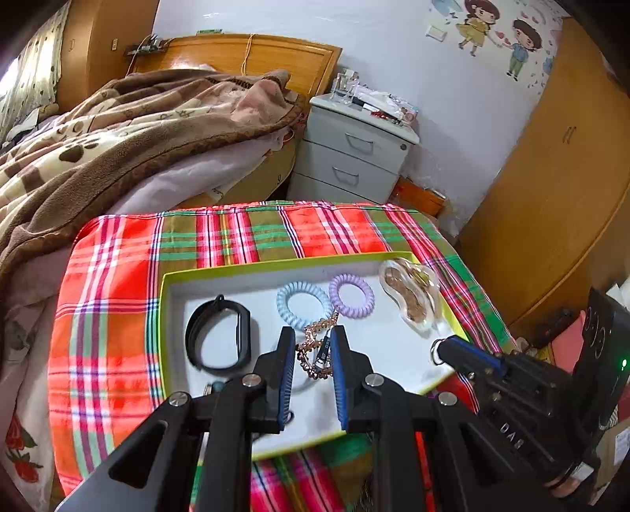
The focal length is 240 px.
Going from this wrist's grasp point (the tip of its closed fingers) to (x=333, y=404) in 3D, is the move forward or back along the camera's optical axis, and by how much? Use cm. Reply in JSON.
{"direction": "forward", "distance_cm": 4.4}

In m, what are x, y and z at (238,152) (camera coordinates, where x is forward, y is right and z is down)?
(0.504, -0.171, -0.278)

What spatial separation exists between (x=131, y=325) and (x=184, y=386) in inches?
2.91

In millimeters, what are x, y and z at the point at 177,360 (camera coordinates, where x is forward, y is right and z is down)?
(160, -105, 70)

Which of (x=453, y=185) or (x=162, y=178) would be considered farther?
(x=453, y=185)

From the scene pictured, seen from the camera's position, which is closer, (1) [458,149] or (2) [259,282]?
(2) [259,282]

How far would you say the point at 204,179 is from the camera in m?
0.44

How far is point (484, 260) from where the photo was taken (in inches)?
39.07

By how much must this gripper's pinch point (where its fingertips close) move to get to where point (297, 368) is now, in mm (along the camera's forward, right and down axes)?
(58, -12, 46)

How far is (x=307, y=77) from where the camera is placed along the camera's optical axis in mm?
884

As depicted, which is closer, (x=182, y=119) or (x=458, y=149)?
(x=182, y=119)

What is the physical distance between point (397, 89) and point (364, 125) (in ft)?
1.75

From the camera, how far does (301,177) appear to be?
89.4 cm

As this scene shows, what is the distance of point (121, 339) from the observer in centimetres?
15.4

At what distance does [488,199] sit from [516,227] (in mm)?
370

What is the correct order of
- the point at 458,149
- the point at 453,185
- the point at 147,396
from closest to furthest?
the point at 147,396 → the point at 458,149 → the point at 453,185

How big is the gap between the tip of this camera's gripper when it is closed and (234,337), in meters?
0.09

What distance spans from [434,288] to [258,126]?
568mm

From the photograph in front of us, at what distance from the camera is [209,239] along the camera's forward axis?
9.90 inches

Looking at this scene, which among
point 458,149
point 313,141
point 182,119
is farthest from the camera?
point 458,149

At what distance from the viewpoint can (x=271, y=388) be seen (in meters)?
0.07

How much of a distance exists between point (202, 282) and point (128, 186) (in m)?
0.28

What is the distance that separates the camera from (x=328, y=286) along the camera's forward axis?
0.25m

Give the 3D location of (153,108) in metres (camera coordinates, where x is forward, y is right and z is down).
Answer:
(0.578, -0.563, -0.580)

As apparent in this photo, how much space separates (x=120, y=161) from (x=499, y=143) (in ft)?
5.18

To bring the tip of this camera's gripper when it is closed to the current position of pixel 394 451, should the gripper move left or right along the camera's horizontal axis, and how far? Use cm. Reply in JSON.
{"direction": "right", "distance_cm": 2.1}

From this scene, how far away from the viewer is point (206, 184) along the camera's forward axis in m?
0.45
